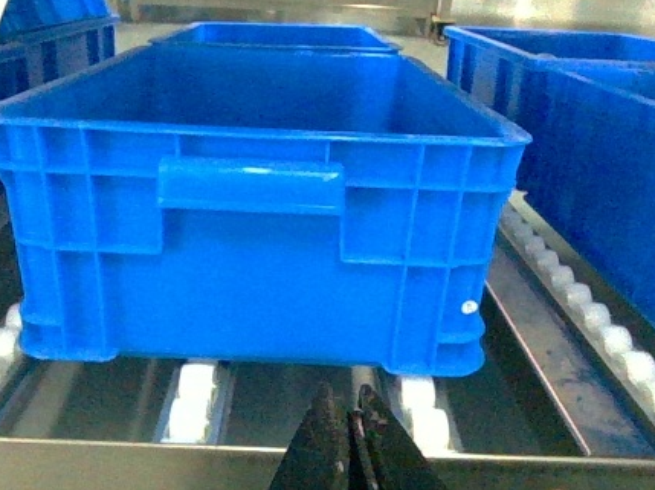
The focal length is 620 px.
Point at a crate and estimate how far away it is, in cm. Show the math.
Position in the image: (255, 215)
Edge pixels: (5, 185), (501, 207)
Apparent span = sqrt((501 - 5)^2 + (207 - 185)^2) = 496 px
Actual span: about 29.1 cm
Distance from the camera = focal length * actual span / apparent span = 620 * 29.1 / 496 = 36.4 cm
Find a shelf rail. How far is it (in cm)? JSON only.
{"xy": [26, 483], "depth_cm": 32.3}
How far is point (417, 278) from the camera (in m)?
0.378
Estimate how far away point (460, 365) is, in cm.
40.4
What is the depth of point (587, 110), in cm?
60.3
